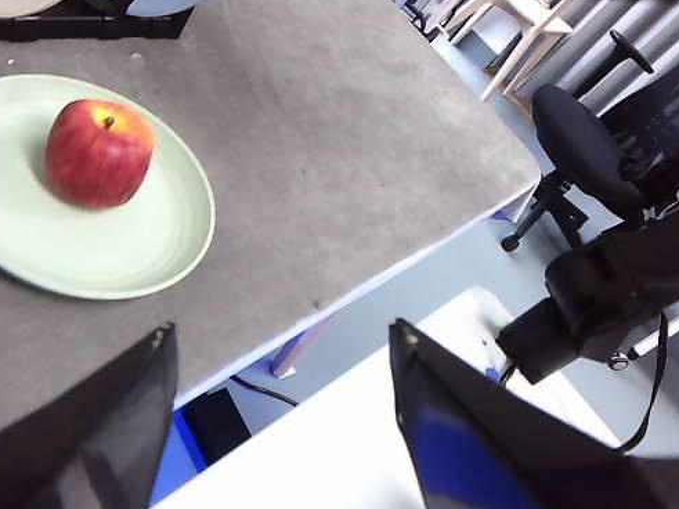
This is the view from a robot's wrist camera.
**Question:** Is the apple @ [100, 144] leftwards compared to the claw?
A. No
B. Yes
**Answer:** B

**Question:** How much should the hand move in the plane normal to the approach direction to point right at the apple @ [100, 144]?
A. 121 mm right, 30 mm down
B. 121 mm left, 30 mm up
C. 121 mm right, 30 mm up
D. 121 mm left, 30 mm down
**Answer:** D

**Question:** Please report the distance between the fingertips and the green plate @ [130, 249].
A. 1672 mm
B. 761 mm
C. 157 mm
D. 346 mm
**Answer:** D

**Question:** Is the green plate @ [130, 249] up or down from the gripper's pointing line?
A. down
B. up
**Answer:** A

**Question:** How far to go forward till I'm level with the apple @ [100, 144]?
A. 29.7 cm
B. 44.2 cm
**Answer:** A

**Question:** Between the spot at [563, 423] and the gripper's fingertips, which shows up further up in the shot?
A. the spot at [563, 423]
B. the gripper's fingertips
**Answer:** B

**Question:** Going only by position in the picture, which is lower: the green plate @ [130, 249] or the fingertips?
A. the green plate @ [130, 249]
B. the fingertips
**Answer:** B

